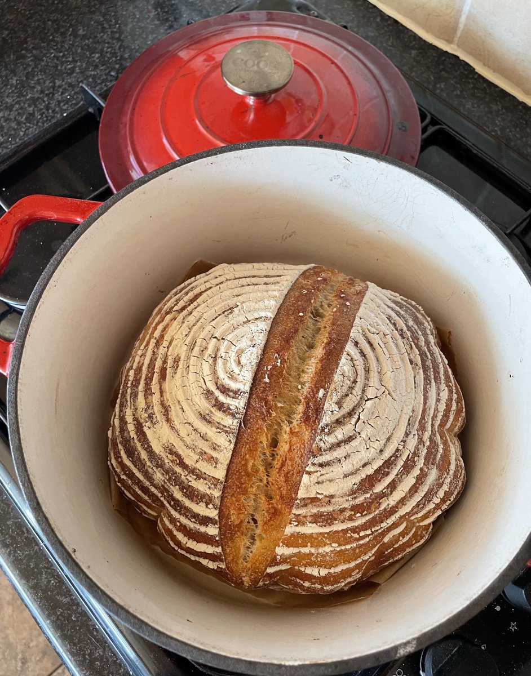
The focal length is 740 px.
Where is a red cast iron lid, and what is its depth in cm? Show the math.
Position in the image: (253, 92)
Endpoints: (105, 106), (405, 81)
Span in the image = sqrt((405 - 105)**2 + (106 - 81)**2) = 301 px
Real span ~ 23.1 cm
Depth = focal length * real span / span in the image = 740 * 23.1 / 301 = 56.8 cm
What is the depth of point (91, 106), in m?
0.626
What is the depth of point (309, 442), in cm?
47.6
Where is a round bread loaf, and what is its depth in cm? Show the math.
Position in the image: (287, 426)
Endpoints: (122, 382), (463, 472)
Span in the image = sqrt((463 - 122)**2 + (472 - 382)**2) = 353 px
Real span ~ 23.3 cm
Depth = focal length * real span / span in the image = 740 * 23.3 / 353 = 48.8 cm
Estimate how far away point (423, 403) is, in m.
0.506
